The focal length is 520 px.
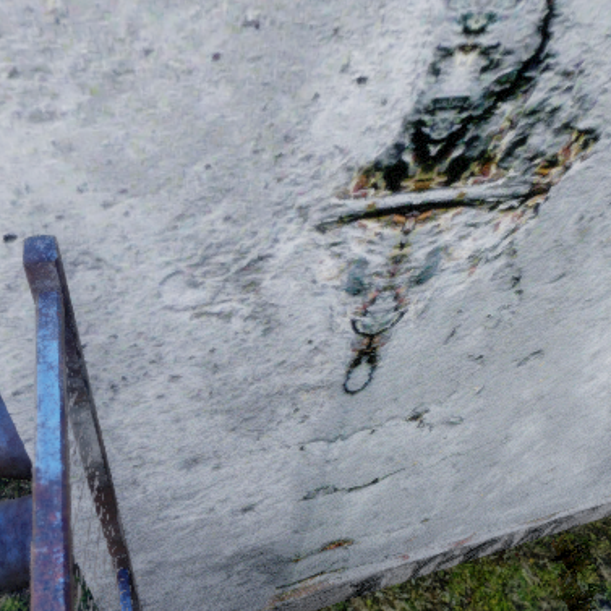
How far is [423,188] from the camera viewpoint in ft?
4.79

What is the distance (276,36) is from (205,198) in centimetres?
38

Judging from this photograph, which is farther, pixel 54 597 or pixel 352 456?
pixel 352 456

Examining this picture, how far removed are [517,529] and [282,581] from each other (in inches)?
86.6

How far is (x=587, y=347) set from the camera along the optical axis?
2.52 m

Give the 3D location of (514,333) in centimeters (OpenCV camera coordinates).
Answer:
(82, 11, 219)

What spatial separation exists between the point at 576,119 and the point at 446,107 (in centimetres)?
43

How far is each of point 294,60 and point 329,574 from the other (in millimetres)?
3575

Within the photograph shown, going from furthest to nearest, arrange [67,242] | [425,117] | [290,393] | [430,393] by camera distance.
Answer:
1. [430,393]
2. [290,393]
3. [425,117]
4. [67,242]

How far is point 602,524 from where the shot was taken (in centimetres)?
528

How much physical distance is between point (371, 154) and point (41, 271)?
2.69 feet

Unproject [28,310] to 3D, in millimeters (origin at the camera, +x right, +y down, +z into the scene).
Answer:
(-702, 13, 1239)

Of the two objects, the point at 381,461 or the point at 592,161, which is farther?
the point at 381,461

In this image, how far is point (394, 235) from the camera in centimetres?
154

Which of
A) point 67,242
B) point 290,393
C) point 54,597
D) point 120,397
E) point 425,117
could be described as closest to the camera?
point 54,597

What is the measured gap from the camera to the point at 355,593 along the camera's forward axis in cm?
433

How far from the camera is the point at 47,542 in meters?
0.67

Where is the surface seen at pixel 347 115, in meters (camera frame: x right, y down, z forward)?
(0.09, -0.43, 1.21)

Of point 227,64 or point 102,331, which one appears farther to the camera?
point 102,331

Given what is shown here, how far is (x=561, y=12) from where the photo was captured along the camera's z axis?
124cm

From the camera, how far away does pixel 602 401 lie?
3073 millimetres

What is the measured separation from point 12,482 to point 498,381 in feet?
14.5

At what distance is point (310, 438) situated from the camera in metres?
2.21
